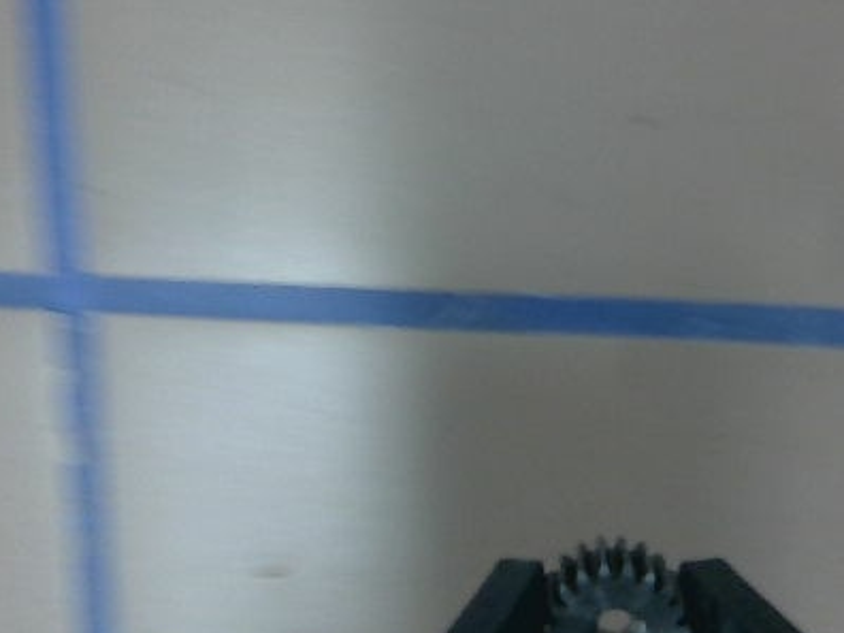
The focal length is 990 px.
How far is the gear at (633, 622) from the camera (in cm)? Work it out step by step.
Physical span ≈ 1.8 cm
Edges: (553, 622), (683, 622)
Span in the image = 683 − 553 = 130 px
Depth = focal length × physical span ÷ span in the image = 990 × 1.8 ÷ 130 = 13.7 cm
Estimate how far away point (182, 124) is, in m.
0.257
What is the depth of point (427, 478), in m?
0.264
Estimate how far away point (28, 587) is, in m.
0.278
